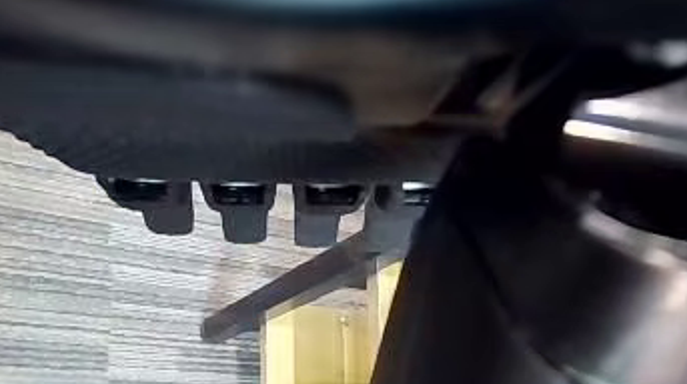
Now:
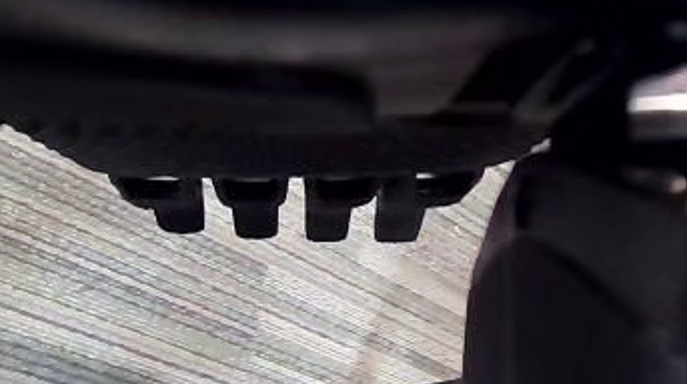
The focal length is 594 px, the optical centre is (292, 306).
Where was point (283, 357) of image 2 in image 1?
[141, 297]
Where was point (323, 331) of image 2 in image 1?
[175, 267]
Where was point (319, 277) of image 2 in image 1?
hidden
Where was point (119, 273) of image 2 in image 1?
out of view
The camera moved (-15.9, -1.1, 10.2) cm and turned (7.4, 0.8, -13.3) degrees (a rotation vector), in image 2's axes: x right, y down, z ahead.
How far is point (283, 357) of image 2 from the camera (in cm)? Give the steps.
Same point in image 1: (141, 297)
Lens distortion: small
With the camera's turn undone = (141, 297) rotated by (-7.4, -0.8, 13.3) degrees = (129, 338)
Parallax in x = 129 − 283 = -154 px
Pixels from centre = 129 − 292 = -163 px
Depth = (focal length × move right − pixels from centre × move ahead) ÷ parallax = (594 × (-15.9) − (-163) × 10.2) ÷ (-154) = (-9444.6 − (-1662.6)) ÷ (-154) = -7782 ÷ (-154) = 50.5 cm
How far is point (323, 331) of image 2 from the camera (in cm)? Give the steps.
Same point in image 1: (175, 267)
Lens distortion: small
With the camera's turn undone = (175, 267) rotated by (-7.4, -0.8, 13.3) degrees = (170, 316)
Parallax in x = 170 − 323 = -153 px
Pixels from centre = 170 − 292 = -122 px
Depth = (focal length × move right − pixels from centre × move ahead) ÷ parallax = (594 × (-15.9) − (-122) × 10.2) ÷ (-153) = (-9444.6 − (-1244.4)) ÷ (-153) = -8200.2 ÷ (-153) = 53.6 cm
